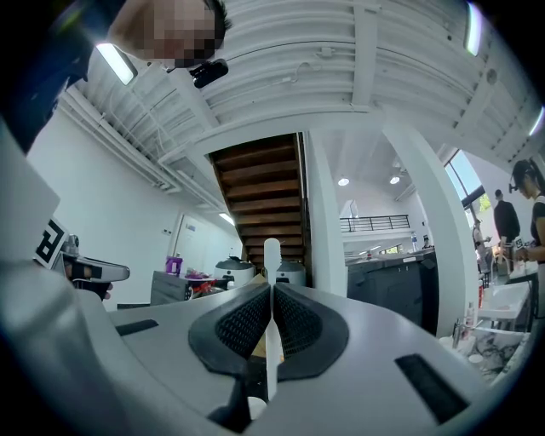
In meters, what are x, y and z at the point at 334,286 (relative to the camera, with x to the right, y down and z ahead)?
(0.338, 0.378, 0.629)

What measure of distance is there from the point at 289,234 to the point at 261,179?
3.430 ft

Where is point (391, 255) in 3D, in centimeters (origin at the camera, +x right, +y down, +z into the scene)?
(79.5, 25.2, 67.1)

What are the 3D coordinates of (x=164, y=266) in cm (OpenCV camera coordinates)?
(-209.4, 93.2, 196.0)

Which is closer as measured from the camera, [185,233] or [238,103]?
[238,103]

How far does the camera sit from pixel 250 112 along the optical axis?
47.90 inches

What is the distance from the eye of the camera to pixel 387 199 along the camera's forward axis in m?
5.265

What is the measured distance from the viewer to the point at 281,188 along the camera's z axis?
177.3 centimetres

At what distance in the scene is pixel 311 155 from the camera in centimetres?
125.1

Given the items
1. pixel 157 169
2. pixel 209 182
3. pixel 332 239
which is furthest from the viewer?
pixel 209 182

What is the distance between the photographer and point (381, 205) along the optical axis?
549.0cm

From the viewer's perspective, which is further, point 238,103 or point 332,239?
point 238,103

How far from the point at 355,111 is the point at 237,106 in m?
1.241

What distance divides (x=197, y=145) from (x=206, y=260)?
9.065 feet

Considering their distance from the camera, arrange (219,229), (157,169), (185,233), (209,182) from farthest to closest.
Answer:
(219,229), (185,233), (209,182), (157,169)

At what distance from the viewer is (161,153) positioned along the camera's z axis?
5.044 feet

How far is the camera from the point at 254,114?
1190 millimetres

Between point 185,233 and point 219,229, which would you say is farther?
point 219,229

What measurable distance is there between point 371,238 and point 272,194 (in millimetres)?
5956

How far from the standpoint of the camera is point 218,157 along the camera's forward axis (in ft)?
5.550

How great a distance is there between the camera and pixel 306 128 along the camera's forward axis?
115.9 cm

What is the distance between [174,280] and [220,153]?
170.0 cm

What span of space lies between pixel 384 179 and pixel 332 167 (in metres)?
2.472
